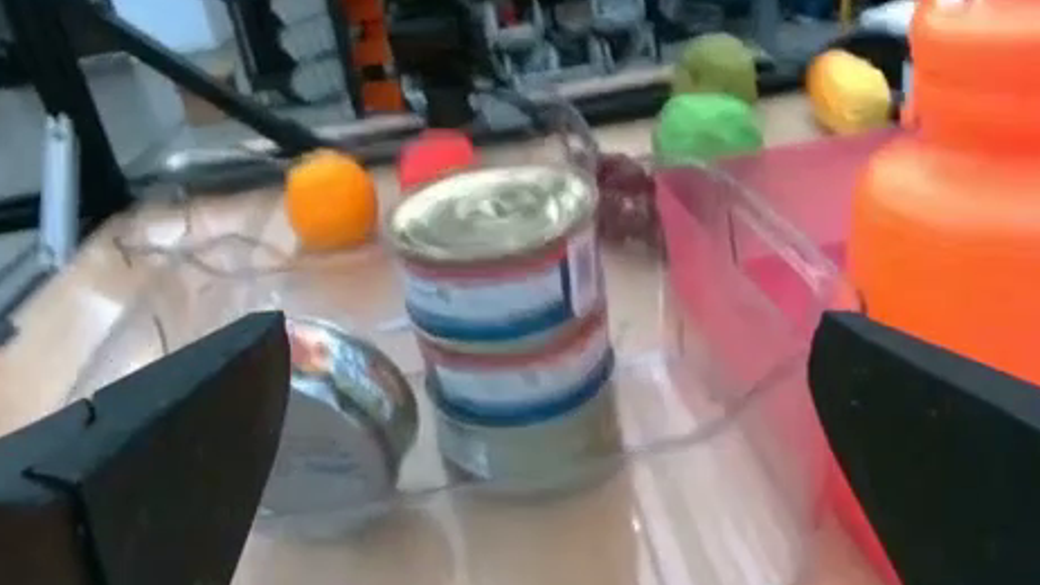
1. If the hand sits mid-frame, which side of it, right or left, has more room to spare because of the orange near <329, 194>?
right
2. Sliding the orange near <329, 194> straight sideways out of the frame, which way is the longer trip, right or left?
right
